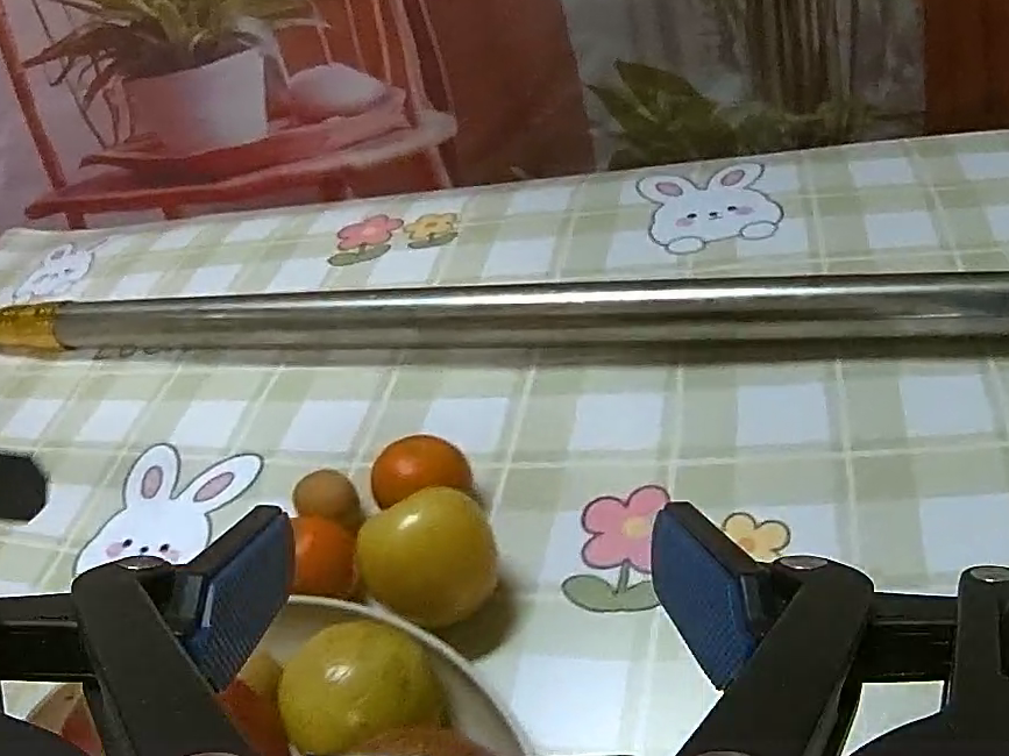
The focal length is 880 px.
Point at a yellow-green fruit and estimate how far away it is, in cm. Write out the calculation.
Location: (424, 556)
Edges: (396, 501), (463, 619)
Span in pixels = sqrt((463 - 396)^2 + (619 - 501)^2) = 136 px
True span: about 4.4 cm
Depth = focal length * true span / span in pixels = 880 * 4.4 / 136 = 28.5 cm
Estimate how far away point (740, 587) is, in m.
0.098
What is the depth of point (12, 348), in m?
0.522
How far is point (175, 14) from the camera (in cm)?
68.8
